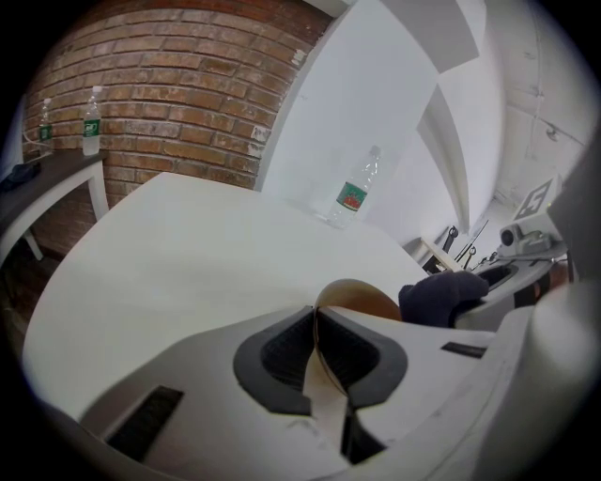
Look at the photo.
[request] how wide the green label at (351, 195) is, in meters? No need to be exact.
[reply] 0.06 meters
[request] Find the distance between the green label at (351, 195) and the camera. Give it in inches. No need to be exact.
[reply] 12 inches
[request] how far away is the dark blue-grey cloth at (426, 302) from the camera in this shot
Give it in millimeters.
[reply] 72 millimeters
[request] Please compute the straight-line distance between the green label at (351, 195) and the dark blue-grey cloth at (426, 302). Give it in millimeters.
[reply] 283 millimeters
